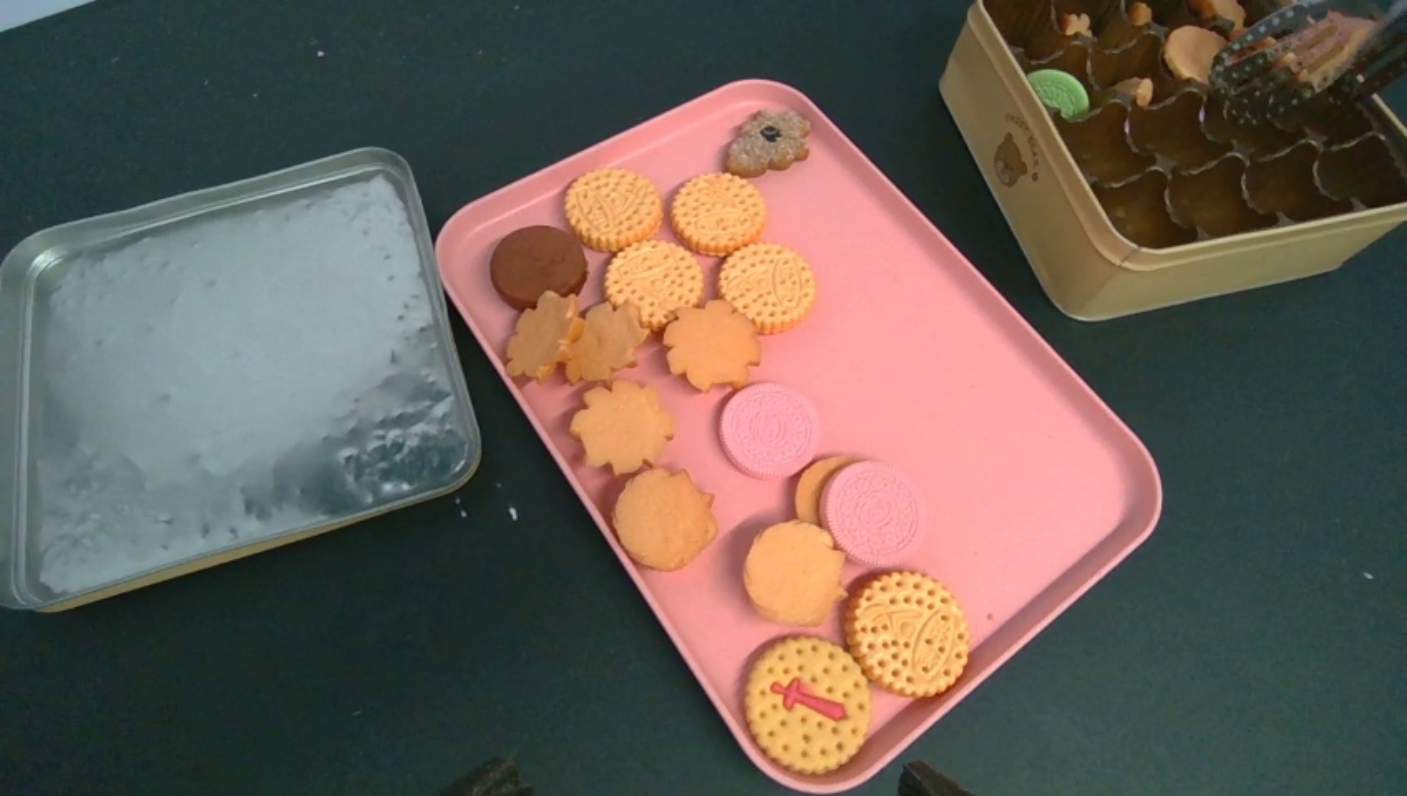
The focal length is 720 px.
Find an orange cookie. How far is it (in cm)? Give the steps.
Location: (613, 198)
Edge pixels: (569, 224), (655, 190)
Apparent size = √((655 − 569)² + (224 − 190)²) = 92 px
Physical size ≈ 4.7 cm
Depth = focal length × physical size ÷ apparent size = 720 × 4.7 ÷ 92 = 36.8 cm
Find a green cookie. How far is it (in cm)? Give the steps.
Location: (1057, 87)
Edge pixels: (1039, 70), (1084, 115)
Apparent size = √((1084 − 1039)² + (115 − 70)²) = 64 px
Physical size ≈ 3.2 cm
Depth = focal length × physical size ÷ apparent size = 720 × 3.2 ÷ 64 = 36.0 cm
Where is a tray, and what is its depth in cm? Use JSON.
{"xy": [236, 413], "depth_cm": 30.9}
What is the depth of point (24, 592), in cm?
27.3
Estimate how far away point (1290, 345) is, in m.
0.362
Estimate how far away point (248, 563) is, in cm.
28.9
